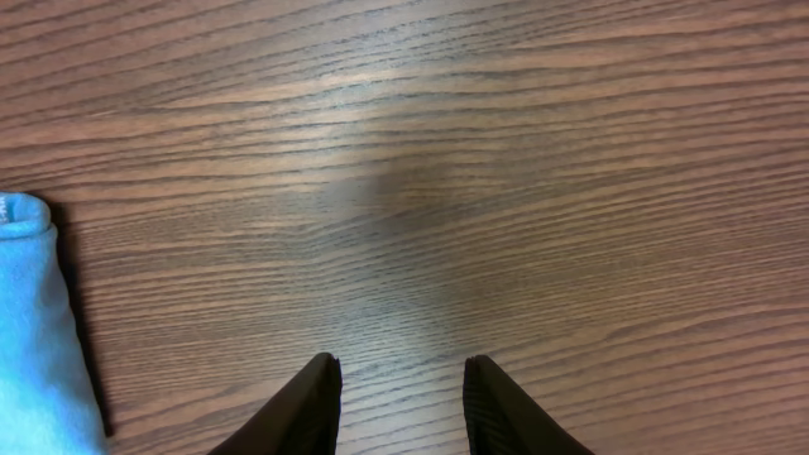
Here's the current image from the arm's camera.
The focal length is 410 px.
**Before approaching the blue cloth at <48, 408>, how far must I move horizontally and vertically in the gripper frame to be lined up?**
left: 185 mm and down: 105 mm

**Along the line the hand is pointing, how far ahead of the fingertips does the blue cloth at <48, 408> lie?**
81 mm

